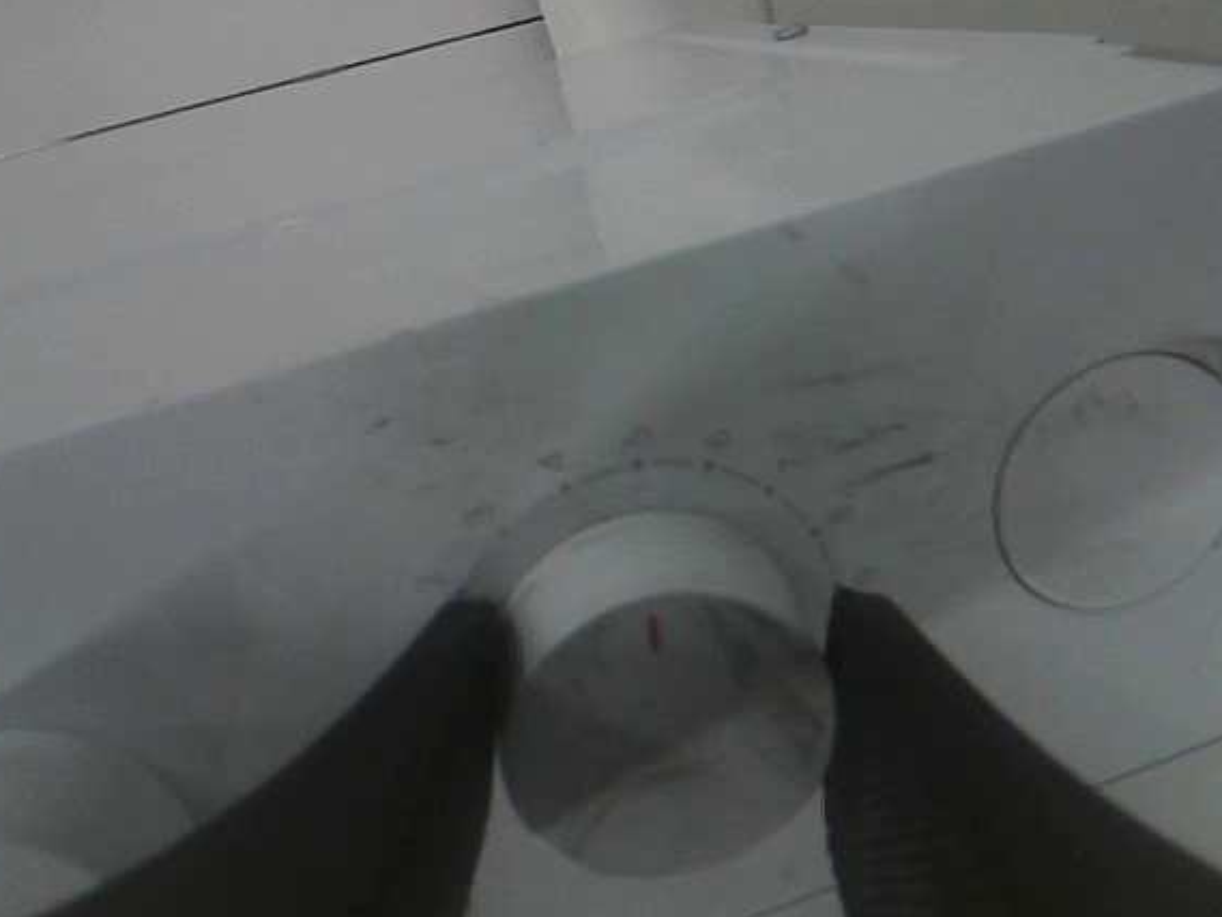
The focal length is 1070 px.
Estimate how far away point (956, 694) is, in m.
0.094
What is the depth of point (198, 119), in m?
0.808
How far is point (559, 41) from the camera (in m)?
0.824
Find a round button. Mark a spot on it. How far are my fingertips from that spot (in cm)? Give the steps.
Where the fingertips would meet: pixel (659, 675), depth ≈ 12.0 cm
Round button: pixel (1122, 475), depth ≈ 13.6 cm
Forward = object depth - fingertip depth = 13.6 - 12.0 = 1.6 cm
Right of the fingertips ≈ 5.8 cm
Down from the fingertips ≈ -2.1 cm
Total distance = sqrt(forward^2 + right^2 + down^2) = sqrt(1.6^2 + 5.8^2 + (-2.1)^2) = 6.4 cm
